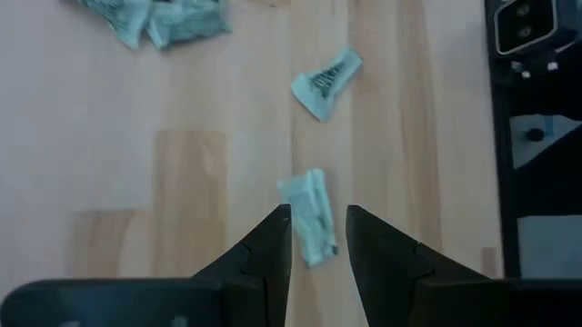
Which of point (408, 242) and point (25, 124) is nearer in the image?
point (408, 242)

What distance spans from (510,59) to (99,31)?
1.016 ft

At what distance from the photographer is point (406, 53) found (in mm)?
238

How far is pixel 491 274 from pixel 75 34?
1.137 feet

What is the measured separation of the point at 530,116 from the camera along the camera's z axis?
26.8cm

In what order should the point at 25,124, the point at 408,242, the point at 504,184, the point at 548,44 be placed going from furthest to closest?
the point at 504,184 > the point at 548,44 > the point at 25,124 > the point at 408,242

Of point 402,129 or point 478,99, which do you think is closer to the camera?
point 402,129

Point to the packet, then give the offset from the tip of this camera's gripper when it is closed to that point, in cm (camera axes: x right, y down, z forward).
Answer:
(309, 222), offset (0.1, 1.9, 8.9)

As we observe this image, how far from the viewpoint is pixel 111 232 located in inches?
6.57

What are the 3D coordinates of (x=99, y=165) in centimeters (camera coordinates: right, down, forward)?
(-11.1, 0.0, 16.8)

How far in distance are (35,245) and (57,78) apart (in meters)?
0.09

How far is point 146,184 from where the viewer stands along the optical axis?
0.17m

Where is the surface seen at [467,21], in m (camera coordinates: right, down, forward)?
(0.156, -0.130, 0.261)

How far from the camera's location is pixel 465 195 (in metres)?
0.24

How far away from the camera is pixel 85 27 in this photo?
171 mm

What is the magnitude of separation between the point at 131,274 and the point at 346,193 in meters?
0.15

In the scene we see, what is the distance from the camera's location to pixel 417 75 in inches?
9.43

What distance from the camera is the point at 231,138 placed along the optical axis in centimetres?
19.1
